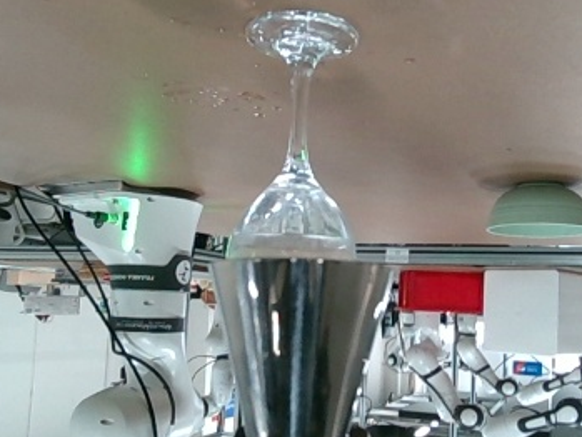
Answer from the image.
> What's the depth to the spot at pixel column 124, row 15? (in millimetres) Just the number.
394
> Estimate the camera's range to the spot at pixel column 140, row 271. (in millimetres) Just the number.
965
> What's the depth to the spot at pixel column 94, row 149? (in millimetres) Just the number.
743
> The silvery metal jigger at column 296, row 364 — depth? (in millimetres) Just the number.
125
